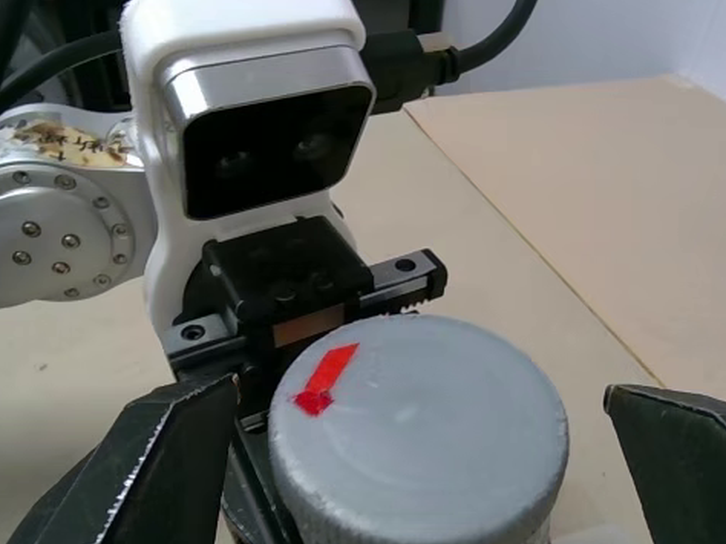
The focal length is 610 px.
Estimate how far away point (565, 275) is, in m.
0.432
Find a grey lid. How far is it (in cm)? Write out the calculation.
Location: (426, 474)
Endpoints: (271, 445), (567, 445)
Size in pixels = 567 - 271 = 296 px
Actual size ≈ 4.5 cm
Depth = focal length × actual size / size in pixels = 610 × 4.5 / 296 = 9.3 cm
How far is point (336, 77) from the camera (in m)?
0.112
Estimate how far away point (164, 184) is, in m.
0.136
